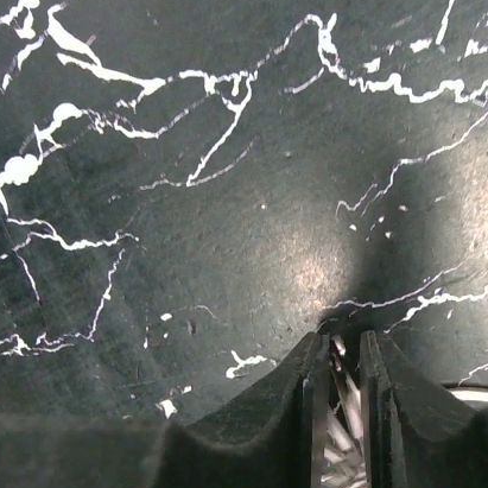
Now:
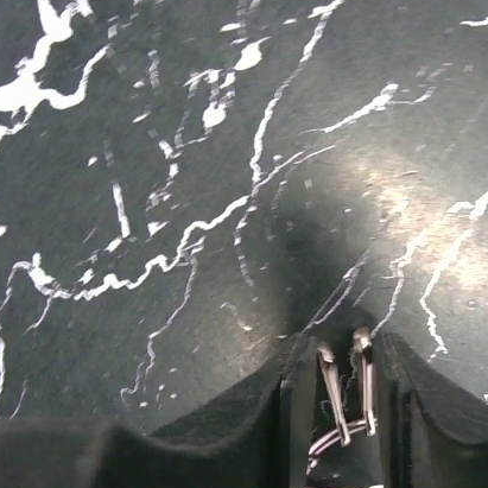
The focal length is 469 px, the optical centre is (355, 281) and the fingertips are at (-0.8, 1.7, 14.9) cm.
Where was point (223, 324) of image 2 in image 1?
[482, 188]
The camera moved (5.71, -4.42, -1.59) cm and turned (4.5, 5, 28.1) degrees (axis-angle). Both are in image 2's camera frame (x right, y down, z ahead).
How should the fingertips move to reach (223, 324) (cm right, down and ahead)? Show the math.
Same point in image 1: (482, 188)
Lens distortion: small
With the camera's turn undone = (482, 188) rotated by (-4.5, -5, -28.1) degrees = (391, 188)
Disparity in x = 391 − 223 = 168 px
Pixels from centre = 391 − 355 = 36 px
Depth = (focal length × move right − pixels from centre × move ahead) / disparity = (469 × 5.71 − 36 × (-1.59)) / 168 = (2677.99 − (-57.24)) / 168 = 2735.23 / 168 = 16.3 cm
Right of the camera = (x − centre x) × depth / focal length = (223 − 355) × 16.3 / 469 = -4.6 cm
Down from the camera = (y − centre y) × depth / focal length = (324 − 281) × 16.3 / 469 = 1.5 cm
Offset = (right, down, depth) − fingertips = (-4.6, 1.5, 16.3) − (-0.8, 1.7, 14.9) = (-3.8, -0.2, 1.4) cm
Would the fingertips close on that exact spot? maybe
